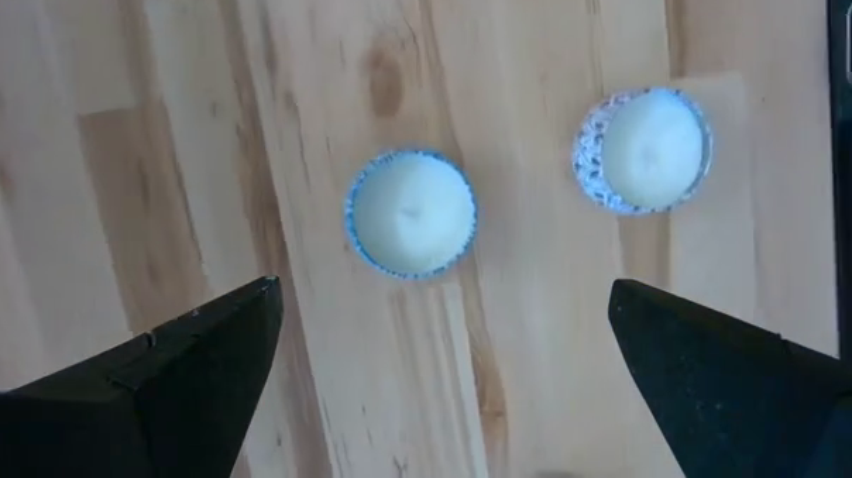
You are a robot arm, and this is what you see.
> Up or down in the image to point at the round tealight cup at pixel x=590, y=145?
up
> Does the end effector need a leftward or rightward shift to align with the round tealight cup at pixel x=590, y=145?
right
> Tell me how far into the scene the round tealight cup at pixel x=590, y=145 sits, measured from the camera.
22.0 centimeters
